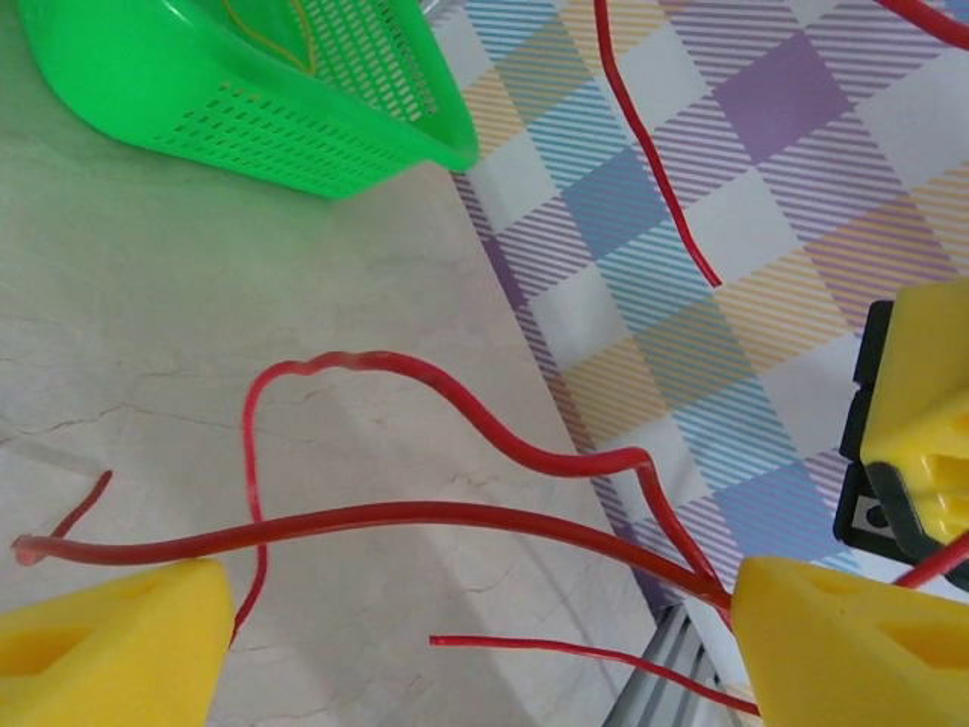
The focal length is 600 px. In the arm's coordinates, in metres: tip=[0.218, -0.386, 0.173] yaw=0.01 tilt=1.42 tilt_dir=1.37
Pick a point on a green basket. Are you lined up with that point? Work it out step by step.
Green basket: pixel (321, 97)
Spot straight below the gripper: below the image
Gap right in the image ≈ -0.047 m
Gap up in the image ≈ 0.220 m
Image right, in the arm's axes = (cos(yaw), sin(yaw)) = (cos(0.01), sin(0.01)) = (1.000, 0.010)
Image up, in the arm's axes = (-sin(yaw), cos(yaw)) = (-0.010, 1.000)
Move = gap right × image right + gap up × image up = -0.047 × (1.000, 0.010) + 0.220 × (-0.010, 1.000) = (-0.049, 0.220) m
Goal = tip + move = (0.218, -0.386) + (-0.049, 0.220) = (0.169, -0.166) m
Length of the move = √((-0.049)² + 0.220²) = 0.225 m
Lined up (within 0.02 m)? 0.225 ≥ 0.02, so no
